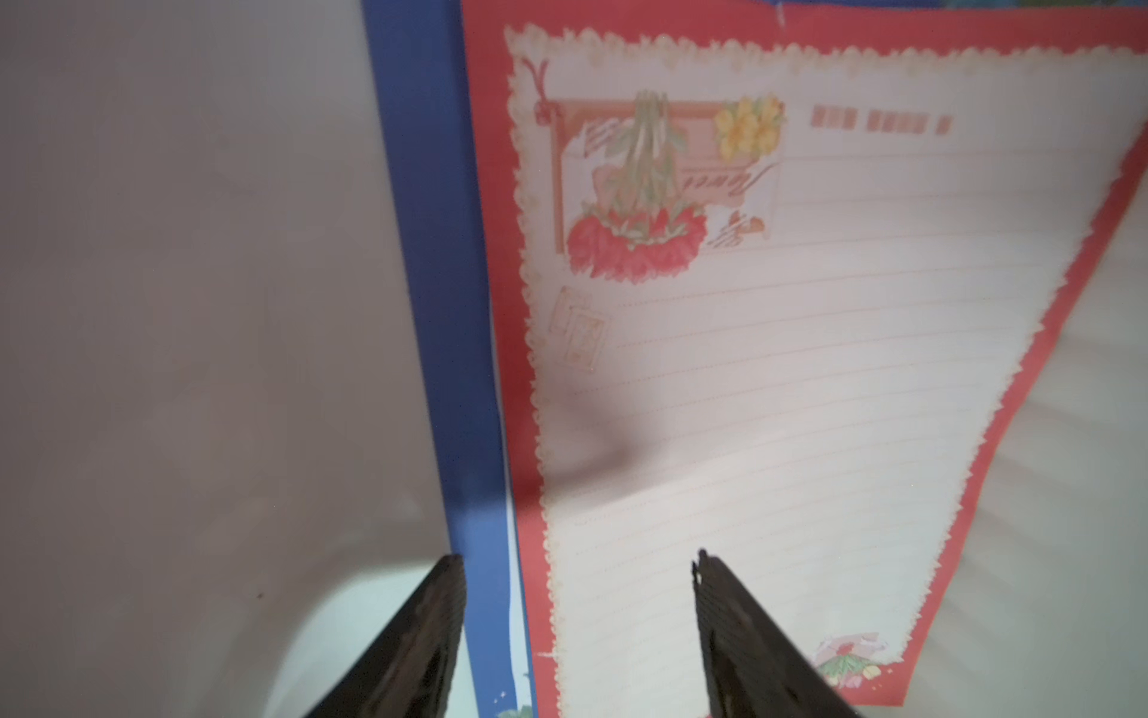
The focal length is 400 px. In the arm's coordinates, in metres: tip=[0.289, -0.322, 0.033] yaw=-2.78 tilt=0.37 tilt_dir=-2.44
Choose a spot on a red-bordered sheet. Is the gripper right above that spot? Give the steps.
Red-bordered sheet: pixel (807, 373)
Where the gripper would land: (555, 525)
Offset right in the image ≈ 0.075 m
Offset up in the image ≈ 0.035 m
Image right, in the arm's axes = (cos(yaw), sin(yaw)) = (cos(-2.78), sin(-2.78)) = (-0.935, -0.354)
Image up, in the arm's axes = (-sin(yaw), cos(yaw)) = (0.354, -0.935)
Move = offset right × image right + offset up × image up = 0.075 × (-0.935, -0.354) + 0.035 × (0.354, -0.935) = (-0.058, -0.059) m
Goal = tip + move = (0.289, -0.322) + (-0.058, -0.059) = (0.231, -0.381) m
Length of the move = √((-0.058)² + (-0.059)²) = 0.083 m
Lined up (within 0.02 m)? 0.083 ≥ 0.02, so no
